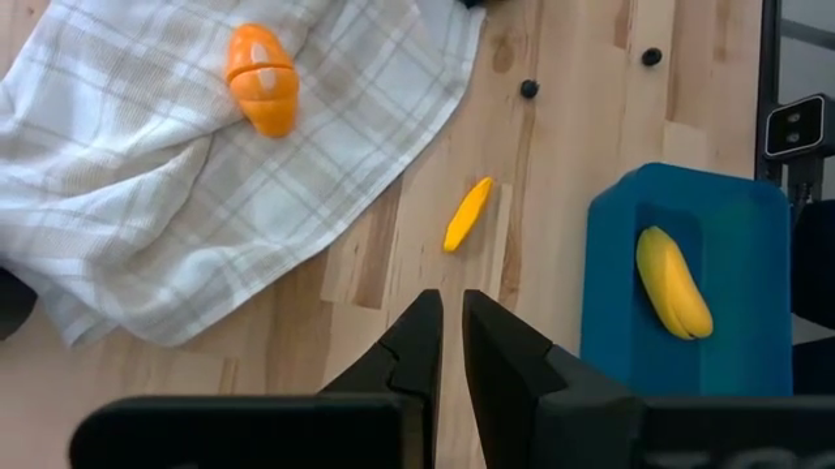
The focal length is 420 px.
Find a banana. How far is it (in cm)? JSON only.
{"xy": [683, 312], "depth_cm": 31.8}
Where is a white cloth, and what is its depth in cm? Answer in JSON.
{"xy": [166, 207], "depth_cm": 26.4}
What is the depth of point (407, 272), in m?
0.318
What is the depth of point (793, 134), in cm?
35.2
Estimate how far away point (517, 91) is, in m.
0.351
